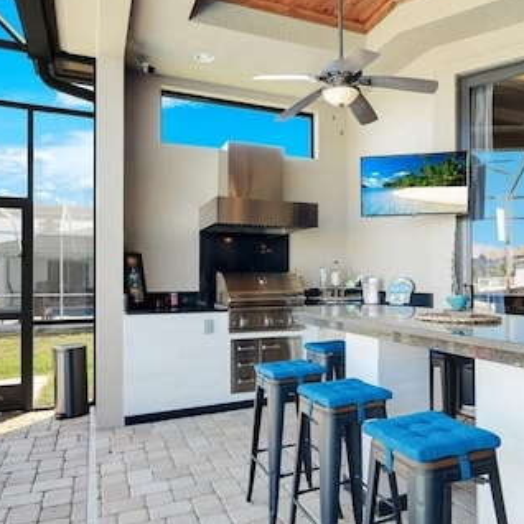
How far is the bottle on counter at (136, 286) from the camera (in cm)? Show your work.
Endpoints: (134, 268), (137, 303)
Actual size: about 32.8 cm
Size in the image = sqrt((137 - 134)^2 + (303 - 268)^2) = 35 px
Focal length: about 470 px
Distance = focal length * actual size / size in the image = 470 * 32.8 / 35 = 440.5 cm
